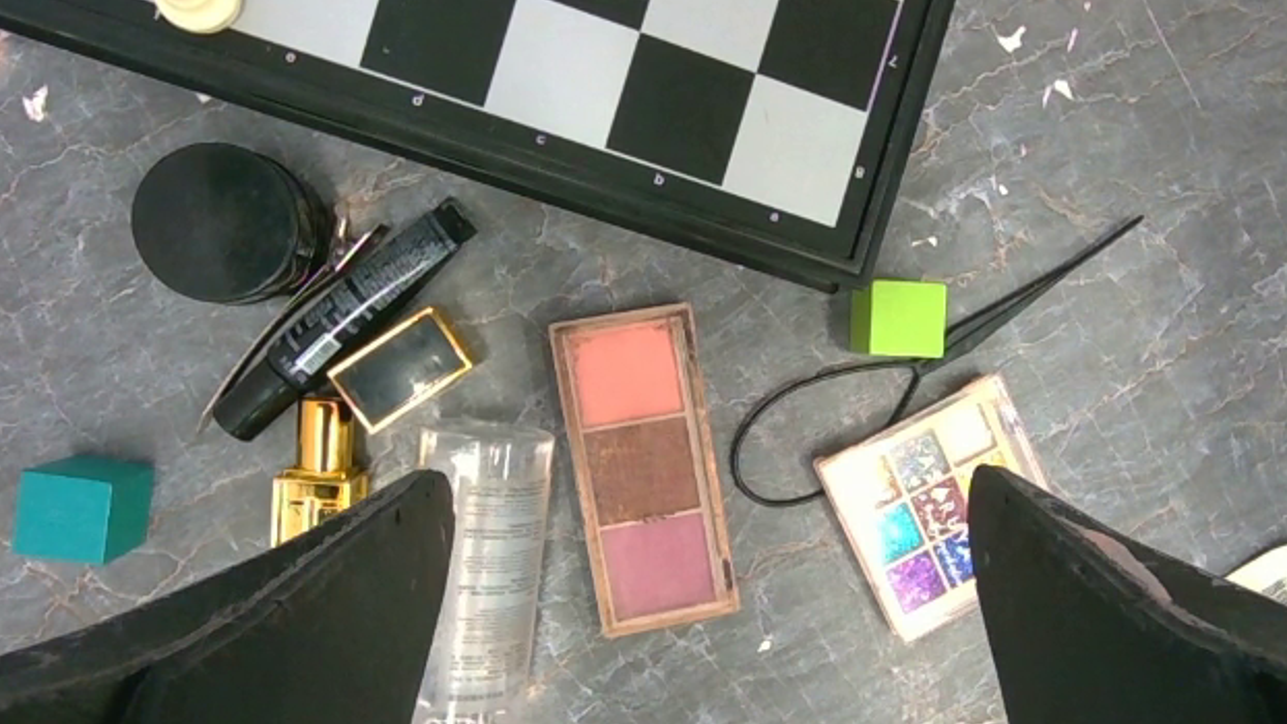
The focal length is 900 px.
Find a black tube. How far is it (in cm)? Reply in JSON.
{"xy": [352, 309], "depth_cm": 26.8}
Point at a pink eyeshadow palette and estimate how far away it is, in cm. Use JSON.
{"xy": [627, 352], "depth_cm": 29.5}
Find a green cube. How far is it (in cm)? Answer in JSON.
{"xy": [85, 495], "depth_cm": 25.6}
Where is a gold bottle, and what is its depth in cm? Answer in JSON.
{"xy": [321, 485], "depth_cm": 27.0}
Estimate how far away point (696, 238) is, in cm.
26.9
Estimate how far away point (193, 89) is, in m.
0.26
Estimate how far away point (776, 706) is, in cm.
31.4
